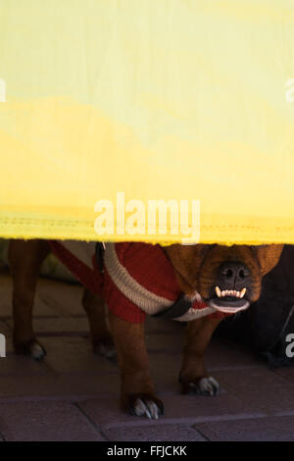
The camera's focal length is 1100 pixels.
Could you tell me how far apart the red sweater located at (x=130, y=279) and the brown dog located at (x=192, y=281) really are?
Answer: About 0.09 metres.
